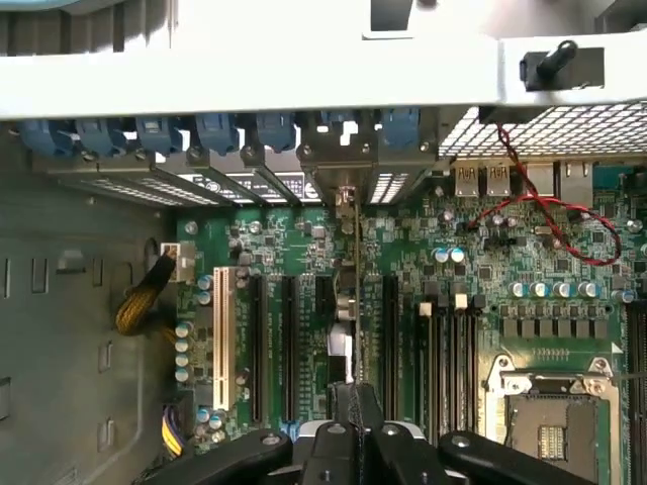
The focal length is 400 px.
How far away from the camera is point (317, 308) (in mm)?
244

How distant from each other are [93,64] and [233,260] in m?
0.162

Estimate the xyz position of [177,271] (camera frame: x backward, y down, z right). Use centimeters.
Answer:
(-23.1, 1.4, -8.4)

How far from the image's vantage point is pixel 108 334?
19.8cm

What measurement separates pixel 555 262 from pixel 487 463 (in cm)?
19.2

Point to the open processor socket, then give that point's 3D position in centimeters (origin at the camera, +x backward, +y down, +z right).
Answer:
[551,424], at (-23.4, 10.6, 13.6)

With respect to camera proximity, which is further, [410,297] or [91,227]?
[410,297]

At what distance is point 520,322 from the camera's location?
9.27 inches

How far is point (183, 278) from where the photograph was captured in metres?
0.238

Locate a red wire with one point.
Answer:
(551,217)

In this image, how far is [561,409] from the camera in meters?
0.234

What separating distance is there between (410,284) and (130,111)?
0.186m

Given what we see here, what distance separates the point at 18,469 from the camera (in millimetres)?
145

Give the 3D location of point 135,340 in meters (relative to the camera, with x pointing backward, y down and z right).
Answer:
(-0.222, 0.052, -0.105)

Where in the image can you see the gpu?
(347, 292)

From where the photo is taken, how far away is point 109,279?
0.654 ft

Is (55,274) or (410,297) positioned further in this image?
(410,297)

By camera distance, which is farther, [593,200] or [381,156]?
[593,200]

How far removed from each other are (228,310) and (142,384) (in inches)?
2.51

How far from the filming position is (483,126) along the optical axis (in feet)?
0.530
